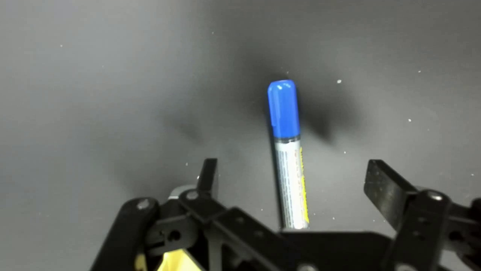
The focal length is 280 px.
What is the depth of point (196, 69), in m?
0.18
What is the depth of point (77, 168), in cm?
20.1
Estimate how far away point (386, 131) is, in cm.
19.9
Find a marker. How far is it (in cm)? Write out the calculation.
Pixel: (281, 90)
Endpoints: (275, 156), (301, 153)
Span in pixels = √((301 - 275)² + (156 - 153)²) = 26 px
Actual span ≈ 1.7 cm
Distance = focal length × actual span / span in pixels = 280 × 1.7 / 26 = 18.3 cm
